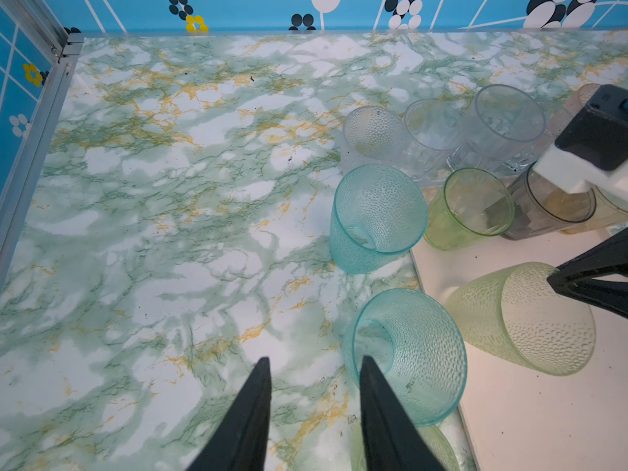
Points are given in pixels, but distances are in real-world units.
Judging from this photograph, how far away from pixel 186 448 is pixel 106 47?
54.0 cm

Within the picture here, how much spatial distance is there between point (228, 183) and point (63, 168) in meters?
0.21

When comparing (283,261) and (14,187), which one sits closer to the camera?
(283,261)

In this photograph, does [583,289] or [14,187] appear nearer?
[583,289]

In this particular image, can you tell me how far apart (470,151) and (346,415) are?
321 mm

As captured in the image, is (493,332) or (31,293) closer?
(493,332)

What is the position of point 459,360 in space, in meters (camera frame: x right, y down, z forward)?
(0.101, 0.080, 0.188)

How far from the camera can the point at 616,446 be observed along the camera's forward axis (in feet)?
0.90

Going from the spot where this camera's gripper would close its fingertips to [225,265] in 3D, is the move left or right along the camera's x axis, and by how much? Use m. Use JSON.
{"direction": "left", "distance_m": 0.103}

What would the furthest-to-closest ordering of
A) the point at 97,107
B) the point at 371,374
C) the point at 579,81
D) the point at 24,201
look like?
1. the point at 579,81
2. the point at 97,107
3. the point at 24,201
4. the point at 371,374

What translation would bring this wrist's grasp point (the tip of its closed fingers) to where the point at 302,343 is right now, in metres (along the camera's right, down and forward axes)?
(-0.011, 0.062, 0.192)

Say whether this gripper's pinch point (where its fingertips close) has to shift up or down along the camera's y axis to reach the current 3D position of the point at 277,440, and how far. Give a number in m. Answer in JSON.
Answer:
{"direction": "down", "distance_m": 0.135}

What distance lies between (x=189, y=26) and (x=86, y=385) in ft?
1.74

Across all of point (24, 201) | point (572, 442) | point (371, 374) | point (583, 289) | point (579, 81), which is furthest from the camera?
point (579, 81)

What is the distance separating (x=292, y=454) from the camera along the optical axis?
0.26 meters

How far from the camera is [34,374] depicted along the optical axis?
0.26 m

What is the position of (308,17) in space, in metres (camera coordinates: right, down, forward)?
(-0.011, -0.384, 0.471)

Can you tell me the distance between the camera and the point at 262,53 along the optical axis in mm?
432

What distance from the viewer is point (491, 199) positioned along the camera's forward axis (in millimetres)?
292

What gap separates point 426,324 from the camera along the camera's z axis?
0.22 metres

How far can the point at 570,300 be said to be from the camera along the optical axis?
22.2 centimetres

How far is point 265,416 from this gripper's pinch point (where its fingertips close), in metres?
0.02

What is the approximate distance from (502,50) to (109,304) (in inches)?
28.43

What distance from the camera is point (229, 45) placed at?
0.43 meters

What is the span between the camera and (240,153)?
36.4 cm

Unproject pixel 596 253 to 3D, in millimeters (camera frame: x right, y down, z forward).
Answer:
(198, 12, 186)

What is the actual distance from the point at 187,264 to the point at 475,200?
0.34 metres
